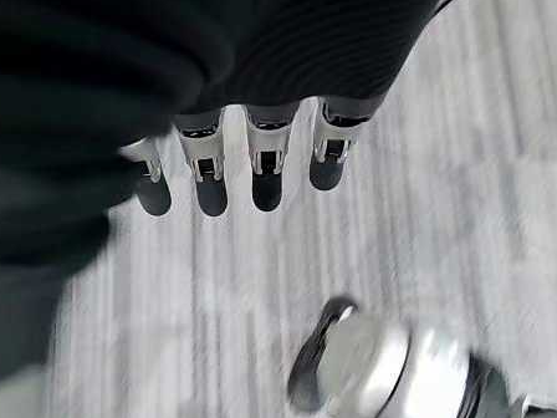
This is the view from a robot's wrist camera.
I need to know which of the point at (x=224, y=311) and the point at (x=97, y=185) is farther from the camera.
the point at (x=224, y=311)
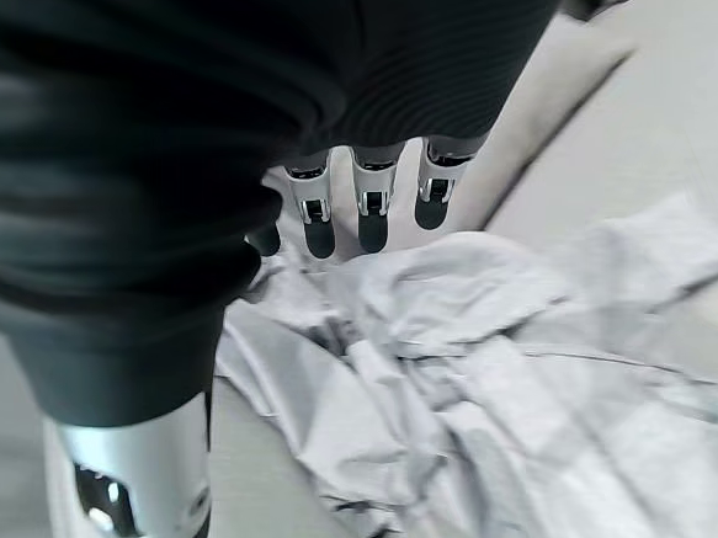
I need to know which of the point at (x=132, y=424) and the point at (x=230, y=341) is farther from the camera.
the point at (x=230, y=341)
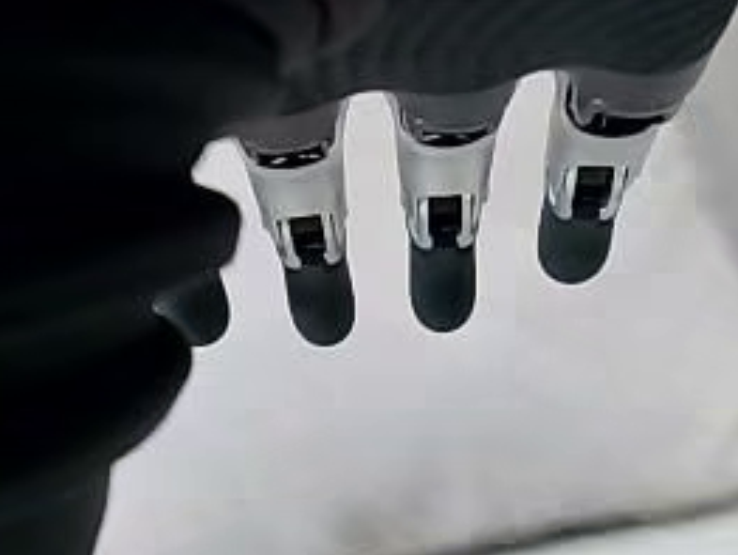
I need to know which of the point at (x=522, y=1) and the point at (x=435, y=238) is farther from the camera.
the point at (x=435, y=238)
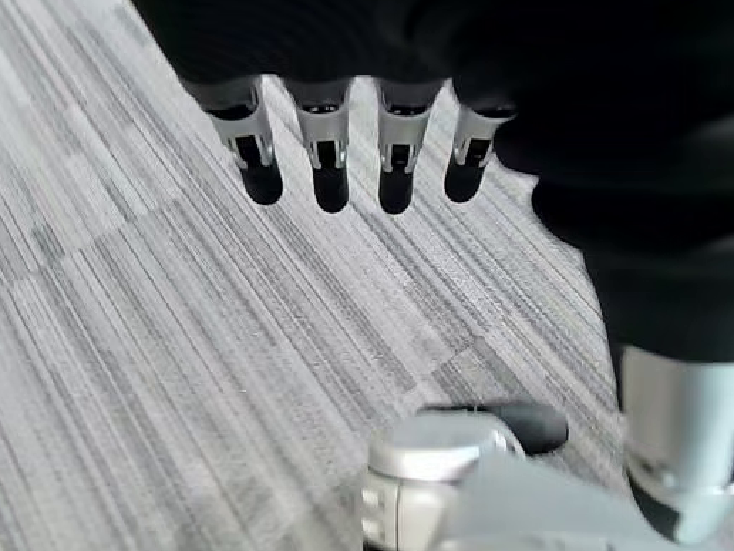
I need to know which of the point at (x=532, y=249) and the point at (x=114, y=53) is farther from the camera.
the point at (x=114, y=53)
